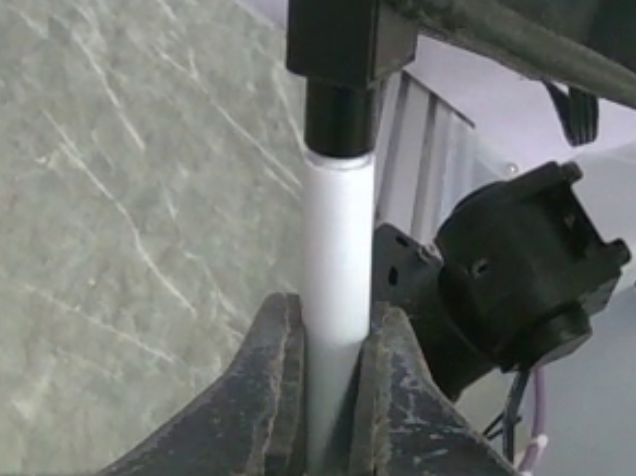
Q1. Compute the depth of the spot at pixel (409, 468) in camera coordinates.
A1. 3.2 inches

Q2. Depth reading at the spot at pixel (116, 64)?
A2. 21.7 inches

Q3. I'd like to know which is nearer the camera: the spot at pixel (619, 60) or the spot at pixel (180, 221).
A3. the spot at pixel (619, 60)

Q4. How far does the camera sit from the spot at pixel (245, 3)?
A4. 28.5 inches

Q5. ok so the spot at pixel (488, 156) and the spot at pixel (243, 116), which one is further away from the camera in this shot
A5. the spot at pixel (488, 156)

